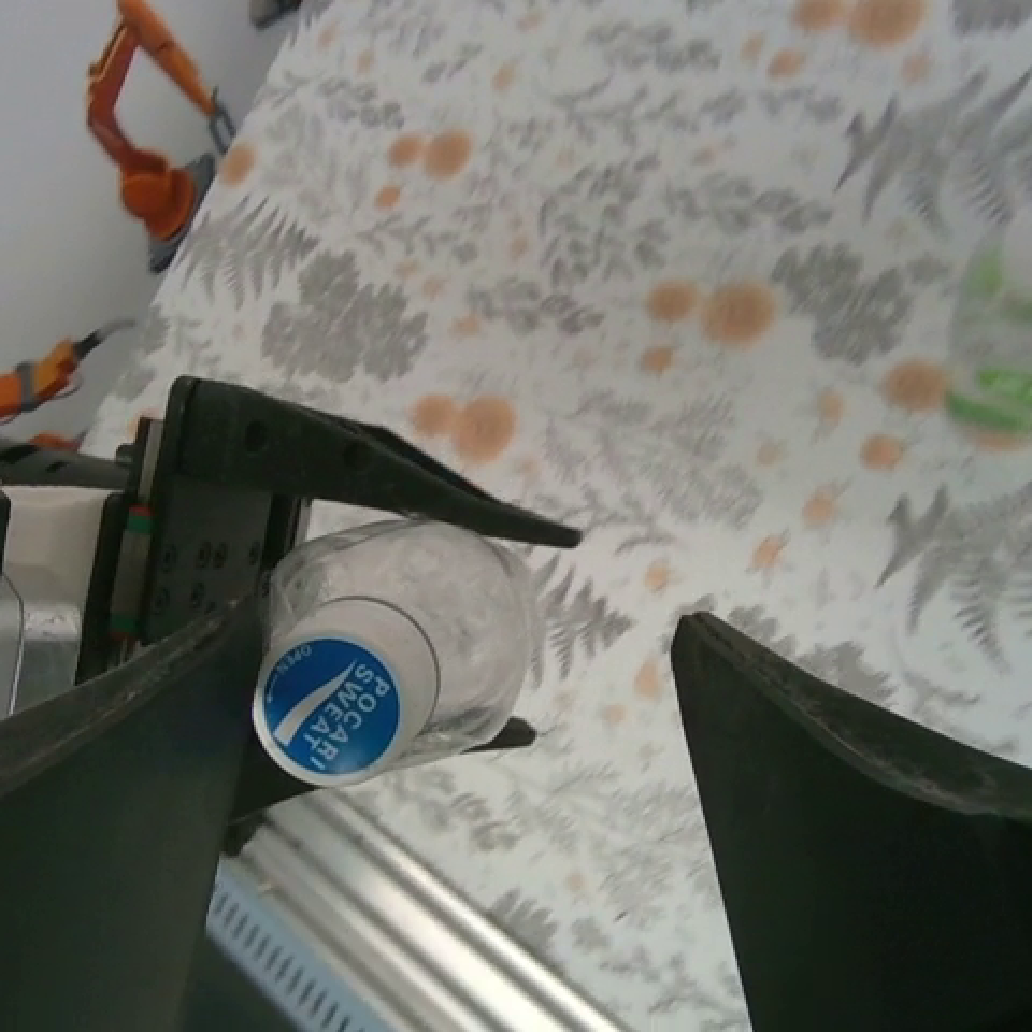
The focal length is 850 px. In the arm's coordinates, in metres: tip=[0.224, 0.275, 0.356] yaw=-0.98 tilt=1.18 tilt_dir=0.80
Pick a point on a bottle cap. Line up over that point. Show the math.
Bottle cap: at (347, 693)
Going straight down, the gripper lands at: (770, 701)
Error right in the image ≈ -0.019 m
Error up in the image ≈ -0.012 m
Image right, in the arm's axes = (cos(yaw), sin(yaw)) = (cos(-0.98), sin(-0.98)) = (0.557, -0.830)
Image up, in the arm's axes = (-sin(yaw), cos(yaw)) = (0.830, 0.557)
Move = error right * image right + error up * image up = -0.019 * (0.557, -0.830) + (-0.012) * (0.830, 0.557) = (-0.021, 0.009) m
Target = tip + move = (0.224, 0.275) + (-0.021, 0.009) = (0.203, 0.284) m
Distance to move = sqrt((-0.021)^2 + 0.009^2) = 0.023 m
Lined up before the move (within 0.02 m)? 0.023 >= 0.02, so no
